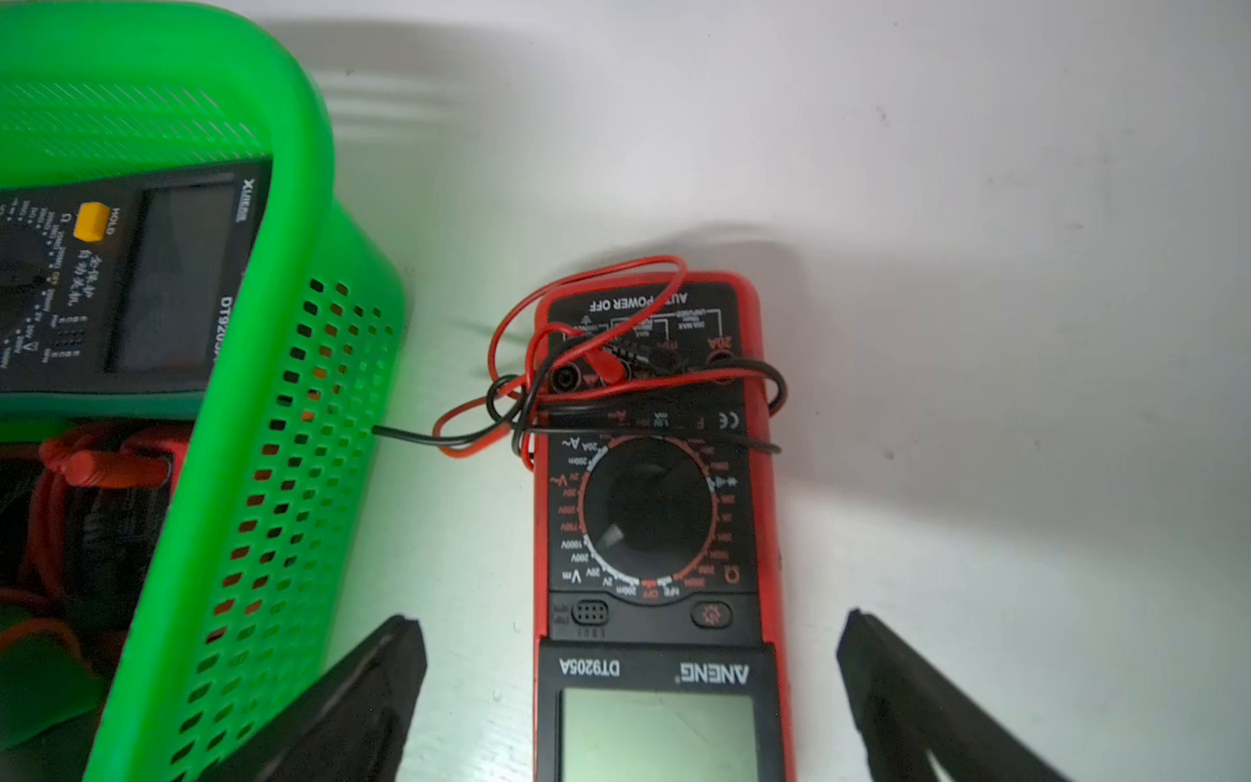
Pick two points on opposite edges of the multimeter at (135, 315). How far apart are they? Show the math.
Physical span: about 7.5 cm
Endpoints: (135, 176), (135, 394)
Span in the image = 394 - 176 = 218 px
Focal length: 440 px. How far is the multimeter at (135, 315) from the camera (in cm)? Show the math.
Distance from the camera = focal length * physical span / span in the image = 440 * 7.5 / 218 = 15.1 cm
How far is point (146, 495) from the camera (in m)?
0.152
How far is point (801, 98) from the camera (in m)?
0.207
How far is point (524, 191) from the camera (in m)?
0.220
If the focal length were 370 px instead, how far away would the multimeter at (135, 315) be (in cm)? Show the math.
Distance from the camera = focal length * physical span / span in the image = 370 * 7.5 / 218 = 12.7 cm
